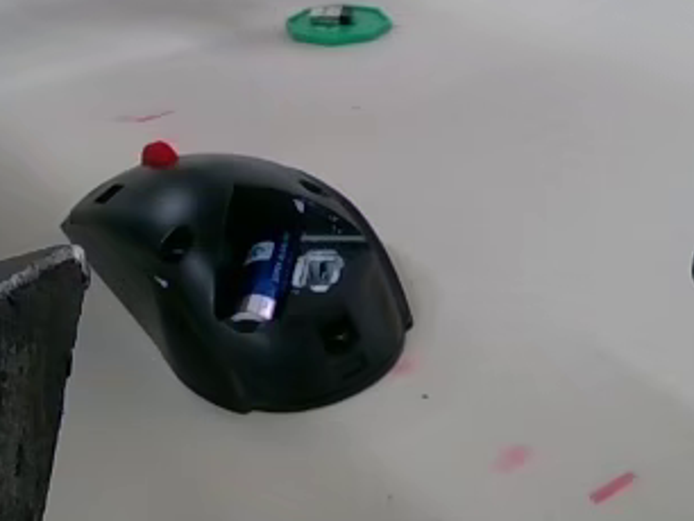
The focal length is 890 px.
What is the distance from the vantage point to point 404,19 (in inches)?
17.57

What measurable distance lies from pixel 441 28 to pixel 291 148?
5.70 inches

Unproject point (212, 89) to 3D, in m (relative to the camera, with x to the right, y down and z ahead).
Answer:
(-0.057, -0.073, 0.373)

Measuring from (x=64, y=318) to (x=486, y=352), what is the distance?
149 mm

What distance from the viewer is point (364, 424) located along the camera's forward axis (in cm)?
20.7

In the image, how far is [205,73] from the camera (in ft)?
1.272

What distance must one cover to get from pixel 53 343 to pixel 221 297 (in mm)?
117

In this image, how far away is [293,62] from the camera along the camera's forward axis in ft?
1.301

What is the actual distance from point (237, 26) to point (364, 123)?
132 millimetres

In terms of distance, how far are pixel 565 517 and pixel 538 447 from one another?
2.0 centimetres

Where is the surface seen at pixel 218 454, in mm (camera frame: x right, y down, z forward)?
(-29, 43, 201)

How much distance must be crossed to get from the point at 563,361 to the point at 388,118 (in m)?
0.150

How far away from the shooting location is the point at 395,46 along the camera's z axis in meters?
0.411

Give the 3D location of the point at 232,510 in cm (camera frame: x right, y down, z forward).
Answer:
(-2.4, 5.2, 18.6)

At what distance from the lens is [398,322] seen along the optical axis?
22.1 centimetres

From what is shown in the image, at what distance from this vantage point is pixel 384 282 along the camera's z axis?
223mm

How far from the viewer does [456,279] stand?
0.256 m

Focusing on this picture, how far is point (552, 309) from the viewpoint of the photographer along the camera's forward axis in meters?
0.243
